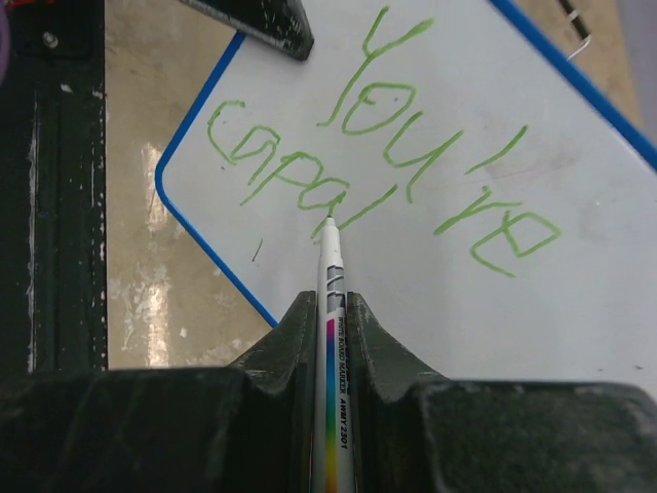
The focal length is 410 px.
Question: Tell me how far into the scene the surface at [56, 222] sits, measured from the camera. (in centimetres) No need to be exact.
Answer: Looks like 39 centimetres.

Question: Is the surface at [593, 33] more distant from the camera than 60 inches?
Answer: no

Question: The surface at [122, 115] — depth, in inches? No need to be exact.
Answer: Roughly 17 inches.

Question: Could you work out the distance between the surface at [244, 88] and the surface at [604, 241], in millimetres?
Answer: About 193 millimetres, straight-line.

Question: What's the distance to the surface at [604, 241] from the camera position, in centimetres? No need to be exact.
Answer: 18 centimetres from the camera.

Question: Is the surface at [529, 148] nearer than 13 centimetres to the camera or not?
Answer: no

